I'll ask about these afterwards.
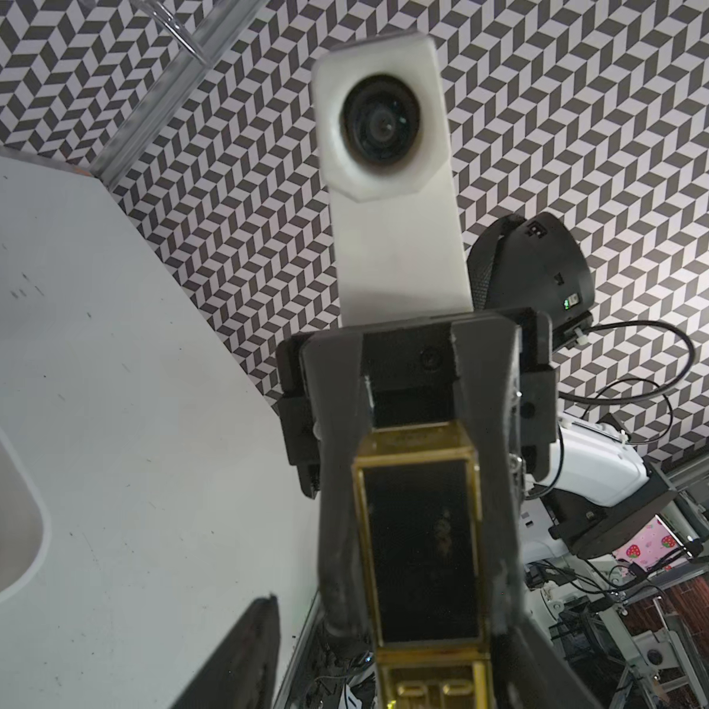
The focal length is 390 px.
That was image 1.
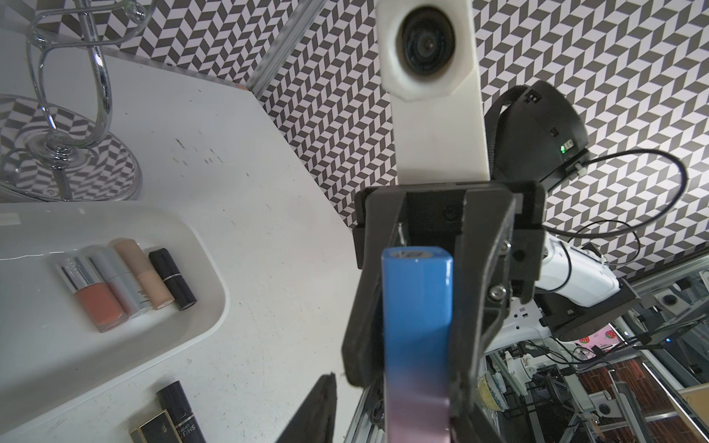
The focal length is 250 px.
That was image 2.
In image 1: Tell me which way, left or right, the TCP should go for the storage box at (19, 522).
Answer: left
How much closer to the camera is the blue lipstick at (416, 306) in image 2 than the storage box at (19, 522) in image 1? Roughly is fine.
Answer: 21 centimeters
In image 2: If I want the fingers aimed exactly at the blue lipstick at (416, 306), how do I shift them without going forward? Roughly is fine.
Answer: 1 centimeter right; 3 centimeters up
